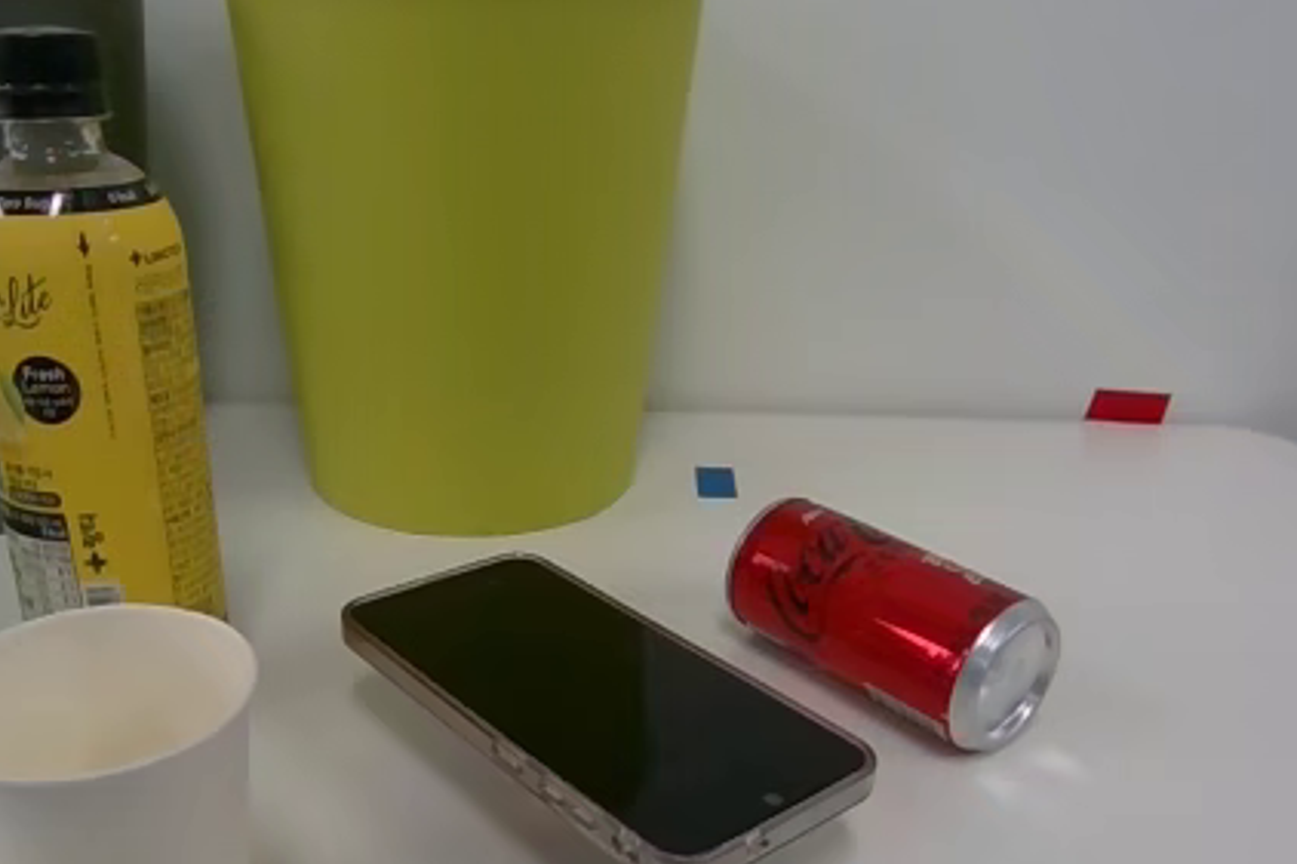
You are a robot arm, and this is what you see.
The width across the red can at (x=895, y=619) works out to 51 millimetres.
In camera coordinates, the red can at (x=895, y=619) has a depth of 385 millimetres.
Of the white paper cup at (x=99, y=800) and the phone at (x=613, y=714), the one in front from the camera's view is the white paper cup.
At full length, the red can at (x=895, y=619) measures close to 115 millimetres.
